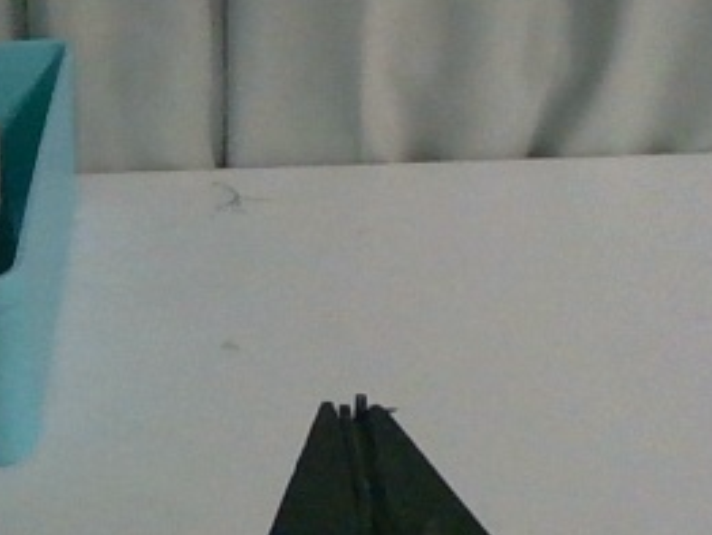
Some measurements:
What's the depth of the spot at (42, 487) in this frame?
0.452 m

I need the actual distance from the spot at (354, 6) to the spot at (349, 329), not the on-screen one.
0.190 m

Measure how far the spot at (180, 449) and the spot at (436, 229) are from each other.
0.220 m

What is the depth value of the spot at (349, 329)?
0.550 m

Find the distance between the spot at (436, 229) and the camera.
0.629 m

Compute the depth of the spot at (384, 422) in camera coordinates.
0.094 m

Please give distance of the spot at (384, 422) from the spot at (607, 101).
0.611 m

